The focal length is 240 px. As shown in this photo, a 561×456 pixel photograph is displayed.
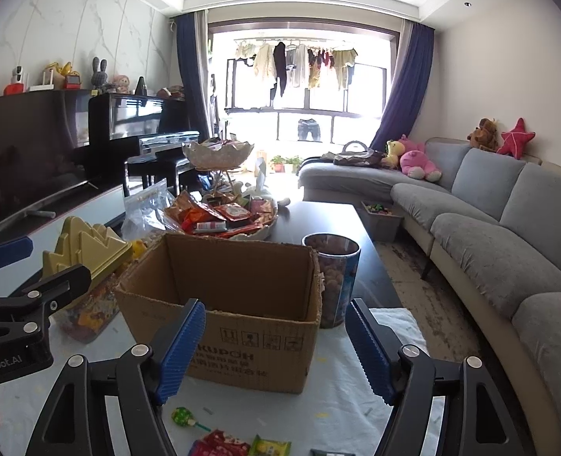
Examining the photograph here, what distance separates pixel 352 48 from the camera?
8.298 ft

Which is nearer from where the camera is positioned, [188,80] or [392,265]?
[392,265]

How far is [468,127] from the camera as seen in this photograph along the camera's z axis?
1666 mm

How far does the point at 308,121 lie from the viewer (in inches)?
151.02

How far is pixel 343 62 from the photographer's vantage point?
2.675 metres

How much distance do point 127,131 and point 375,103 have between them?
334.3 cm

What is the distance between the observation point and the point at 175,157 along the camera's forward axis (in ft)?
6.521

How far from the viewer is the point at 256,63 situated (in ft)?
9.177

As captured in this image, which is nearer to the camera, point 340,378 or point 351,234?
point 340,378

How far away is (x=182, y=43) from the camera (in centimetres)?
205.8

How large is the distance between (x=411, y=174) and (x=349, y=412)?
6.838 feet

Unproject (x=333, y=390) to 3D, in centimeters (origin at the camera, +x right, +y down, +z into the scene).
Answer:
(7.3, 21.9, 27.0)

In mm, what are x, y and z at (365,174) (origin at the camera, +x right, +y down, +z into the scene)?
(660, -415, 1779)

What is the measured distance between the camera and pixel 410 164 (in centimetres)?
198.6

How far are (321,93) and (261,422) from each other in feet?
13.731

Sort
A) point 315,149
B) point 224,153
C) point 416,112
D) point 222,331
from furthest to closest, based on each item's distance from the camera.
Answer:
point 315,149, point 416,112, point 224,153, point 222,331

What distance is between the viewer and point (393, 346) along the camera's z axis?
0.243ft

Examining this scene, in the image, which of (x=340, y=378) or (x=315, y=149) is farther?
(x=315, y=149)

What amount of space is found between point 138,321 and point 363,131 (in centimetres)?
408.2

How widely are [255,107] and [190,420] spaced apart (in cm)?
426.2

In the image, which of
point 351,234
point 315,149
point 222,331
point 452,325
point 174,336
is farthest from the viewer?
point 315,149

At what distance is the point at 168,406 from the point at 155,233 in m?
0.426

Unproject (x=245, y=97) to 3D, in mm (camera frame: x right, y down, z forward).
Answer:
(-582, -2261, 3724)
